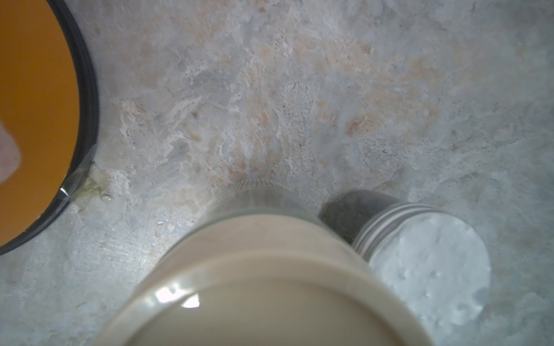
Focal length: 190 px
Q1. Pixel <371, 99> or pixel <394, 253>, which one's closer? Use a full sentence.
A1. Comparing pixel <394, 253> with pixel <371, 99>, the nearer to the camera is pixel <394, 253>.

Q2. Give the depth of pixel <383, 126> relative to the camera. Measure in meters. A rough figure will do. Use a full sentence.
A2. Seen from the camera, pixel <383, 126> lies at a depth of 0.17 m.

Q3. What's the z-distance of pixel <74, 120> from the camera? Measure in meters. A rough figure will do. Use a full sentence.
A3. From the lens, pixel <74, 120> is about 0.14 m away.

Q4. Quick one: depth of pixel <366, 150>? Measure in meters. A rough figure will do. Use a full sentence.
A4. From the lens, pixel <366, 150> is about 0.17 m away.

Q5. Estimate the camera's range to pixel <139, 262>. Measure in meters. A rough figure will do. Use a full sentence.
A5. By my estimate, pixel <139, 262> is 0.16 m from the camera.

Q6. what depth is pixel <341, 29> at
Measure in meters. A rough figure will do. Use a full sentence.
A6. Along the camera's viewing axis, pixel <341, 29> is 0.16 m out.

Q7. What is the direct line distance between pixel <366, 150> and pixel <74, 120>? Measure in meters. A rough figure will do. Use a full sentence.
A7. Going straight from pixel <366, 150> to pixel <74, 120> covers 0.23 m.

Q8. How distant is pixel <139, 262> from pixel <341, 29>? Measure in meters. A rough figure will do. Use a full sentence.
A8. Going straight from pixel <341, 29> to pixel <139, 262> covers 0.25 m.

